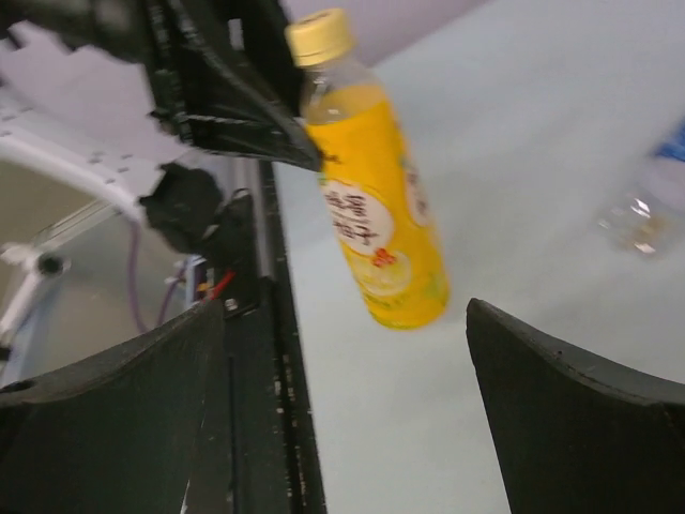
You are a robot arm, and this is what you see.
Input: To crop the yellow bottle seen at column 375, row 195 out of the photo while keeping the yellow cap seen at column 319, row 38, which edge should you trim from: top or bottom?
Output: bottom
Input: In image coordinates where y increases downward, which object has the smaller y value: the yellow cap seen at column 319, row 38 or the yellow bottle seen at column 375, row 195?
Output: the yellow cap
